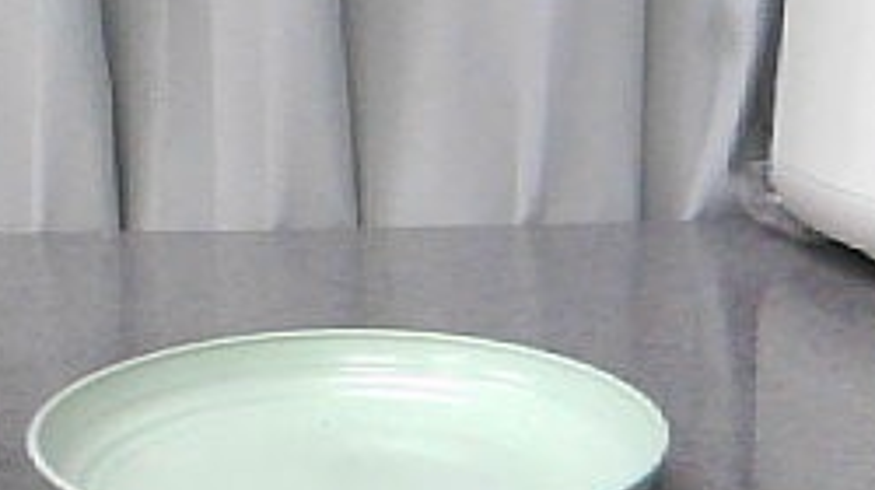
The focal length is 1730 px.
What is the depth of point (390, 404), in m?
0.610
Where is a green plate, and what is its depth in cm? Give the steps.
Location: (306, 460)
Endpoints: (36, 463), (659, 463)
Size in pixels = 659 − 36 = 623 px
Real size ≈ 18.7 cm
Depth = focal length × real size / size in pixels = 1730 × 18.7 / 623 = 51.9 cm
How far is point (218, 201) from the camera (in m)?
0.942
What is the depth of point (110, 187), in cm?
93.2
